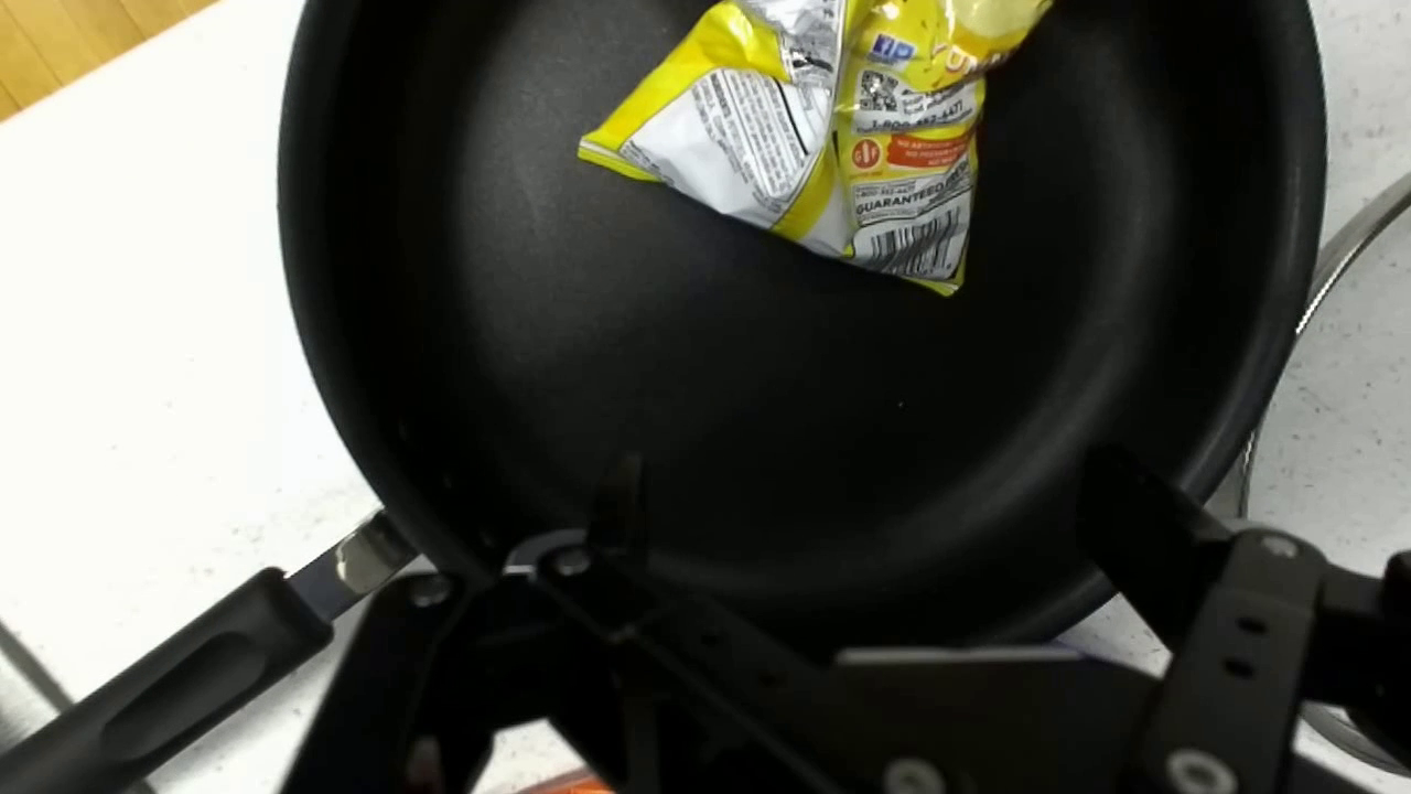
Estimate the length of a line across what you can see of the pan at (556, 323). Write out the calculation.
Real span ≈ 27.6 cm
Opposite edges: (299, 326), (1293, 326)
Span in the image = 1293 - 299 = 994 px
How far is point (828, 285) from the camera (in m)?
0.270
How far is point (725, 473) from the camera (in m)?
0.279
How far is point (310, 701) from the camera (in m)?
0.288
